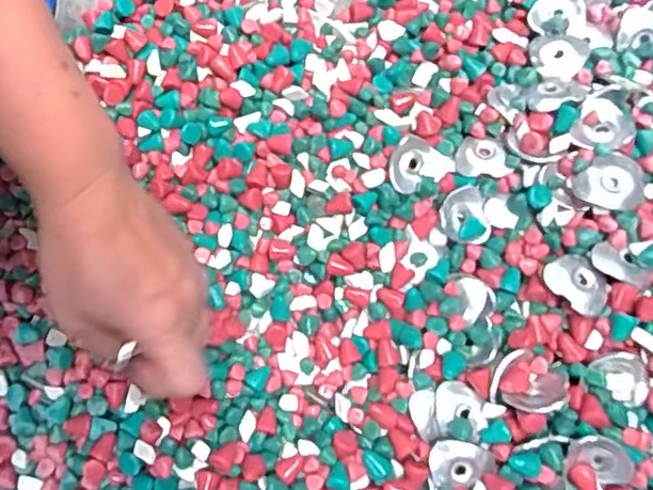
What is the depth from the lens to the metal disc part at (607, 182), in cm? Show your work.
Opposite edges: (571, 183), (644, 183)
True size across the view ≈ 4.3 cm
Apparent size = 644 - 571 = 73 px
Focal length ≈ 660 px
Distance = focal length × true size / apparent size = 660 × 4.3 / 73 = 38.9 cm
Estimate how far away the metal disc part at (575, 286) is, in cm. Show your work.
Opposite edges: (547, 263), (599, 315)
True size across the view ≈ 4.2 cm
Apparent size = √((599 - 547)² + (315 - 263)²) = 74 px
Distance = focal length × true size / apparent size = 660 × 4.2 / 74 = 37.5 cm
